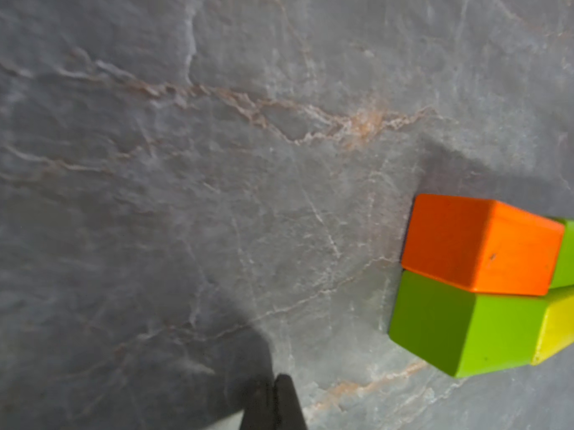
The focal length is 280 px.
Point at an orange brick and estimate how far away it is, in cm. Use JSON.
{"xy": [482, 245], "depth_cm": 9.3}
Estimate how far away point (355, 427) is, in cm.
12.5
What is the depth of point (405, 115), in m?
0.107
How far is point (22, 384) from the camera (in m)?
0.066
